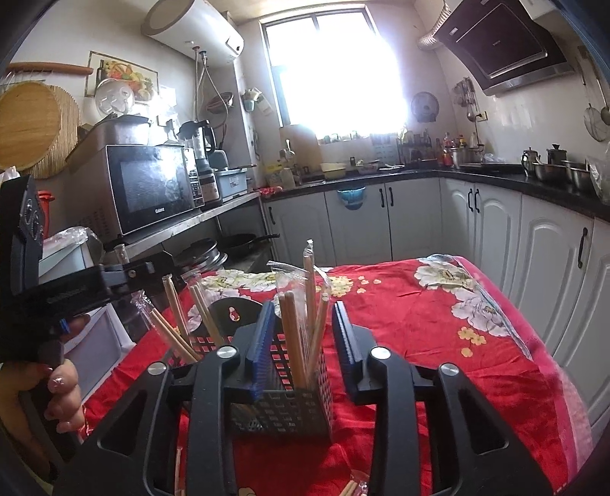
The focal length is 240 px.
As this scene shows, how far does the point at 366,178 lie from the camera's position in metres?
1.437

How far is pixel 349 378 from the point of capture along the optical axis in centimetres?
7.0

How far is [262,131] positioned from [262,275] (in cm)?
171.7

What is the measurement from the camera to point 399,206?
146.7cm

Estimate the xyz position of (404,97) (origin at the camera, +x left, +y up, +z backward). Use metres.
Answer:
(-0.920, 1.393, -1.640)

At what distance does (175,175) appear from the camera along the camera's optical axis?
2.398 feet

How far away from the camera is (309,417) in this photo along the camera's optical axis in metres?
0.181

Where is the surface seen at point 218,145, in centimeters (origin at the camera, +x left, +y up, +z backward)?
(67.1, 83.3, -163.5)

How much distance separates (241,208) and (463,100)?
208.7 centimetres

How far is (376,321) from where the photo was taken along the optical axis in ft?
1.230

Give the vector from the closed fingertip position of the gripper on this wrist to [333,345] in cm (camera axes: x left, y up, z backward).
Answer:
(-4.6, -11.3, -21.7)

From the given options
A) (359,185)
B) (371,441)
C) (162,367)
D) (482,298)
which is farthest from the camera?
(359,185)

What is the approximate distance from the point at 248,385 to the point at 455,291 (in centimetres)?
45.5

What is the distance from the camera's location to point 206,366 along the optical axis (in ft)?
0.234

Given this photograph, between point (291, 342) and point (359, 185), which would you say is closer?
point (291, 342)

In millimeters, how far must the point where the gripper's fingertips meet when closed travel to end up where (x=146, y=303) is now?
142

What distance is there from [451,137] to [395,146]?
1.701 ft

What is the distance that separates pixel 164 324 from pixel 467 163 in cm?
166.5

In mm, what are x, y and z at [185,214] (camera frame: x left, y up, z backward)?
(443, 138, -793)

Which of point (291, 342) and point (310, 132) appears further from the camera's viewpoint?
point (310, 132)

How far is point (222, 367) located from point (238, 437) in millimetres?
236

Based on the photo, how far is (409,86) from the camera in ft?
5.207

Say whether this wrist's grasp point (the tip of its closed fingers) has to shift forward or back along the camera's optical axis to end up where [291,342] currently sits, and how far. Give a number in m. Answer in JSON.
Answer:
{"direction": "forward", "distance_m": 0.020}

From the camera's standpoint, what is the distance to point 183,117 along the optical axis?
1.274m

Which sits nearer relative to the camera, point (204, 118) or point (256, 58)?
point (204, 118)

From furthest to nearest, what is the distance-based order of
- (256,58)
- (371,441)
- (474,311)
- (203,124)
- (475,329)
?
(256,58) > (203,124) > (474,311) > (475,329) > (371,441)

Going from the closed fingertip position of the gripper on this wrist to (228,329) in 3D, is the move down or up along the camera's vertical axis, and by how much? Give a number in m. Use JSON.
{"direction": "down", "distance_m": 0.050}
